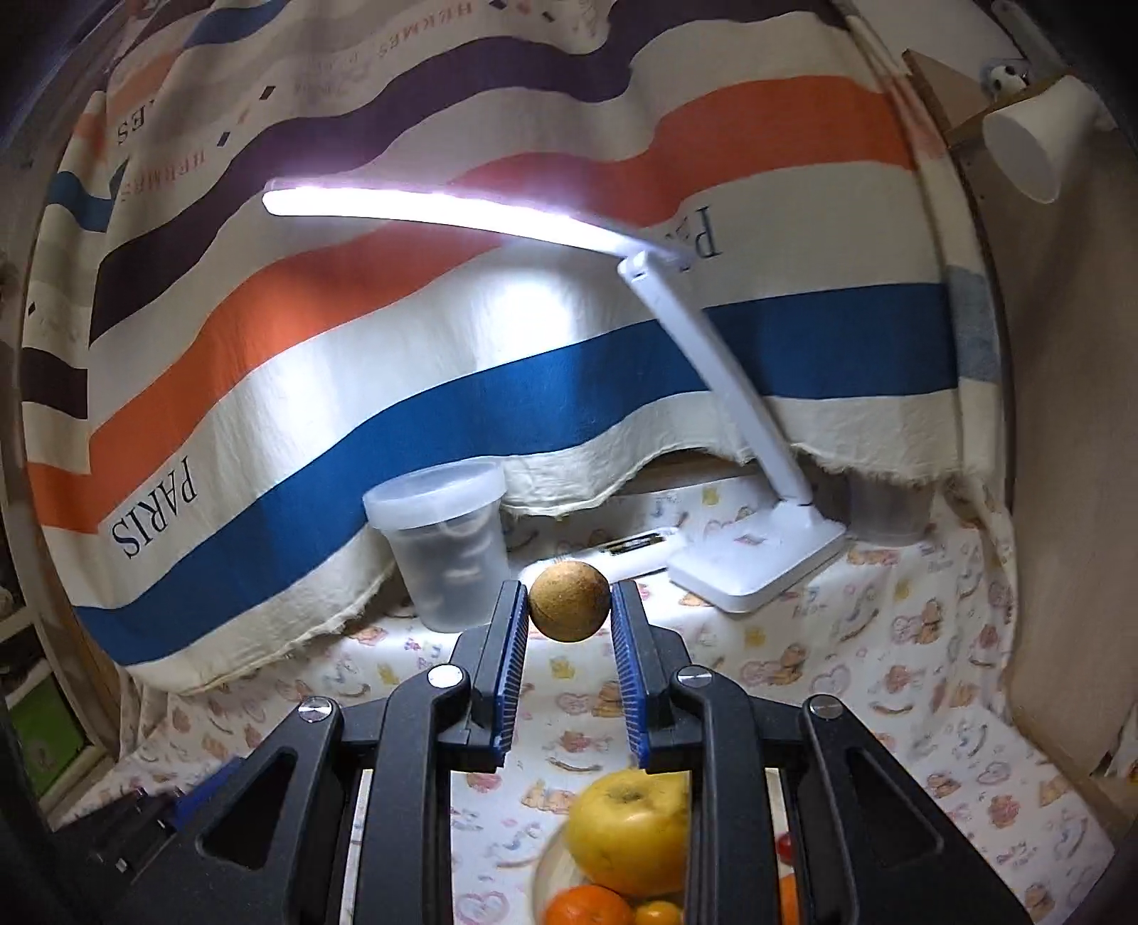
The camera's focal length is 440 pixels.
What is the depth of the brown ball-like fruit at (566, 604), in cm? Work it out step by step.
Actual span ≈ 2.3 cm
Edge pixels: (551, 637), (587, 564)
Span in the image = √((587 − 551)² + (637 − 564)²) = 81 px
Distance = focal length × actual span ÷ span in the image = 440 × 2.3 ÷ 81 = 12.5 cm
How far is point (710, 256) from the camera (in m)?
0.241
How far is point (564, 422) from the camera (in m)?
0.286
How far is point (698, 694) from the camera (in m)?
0.070
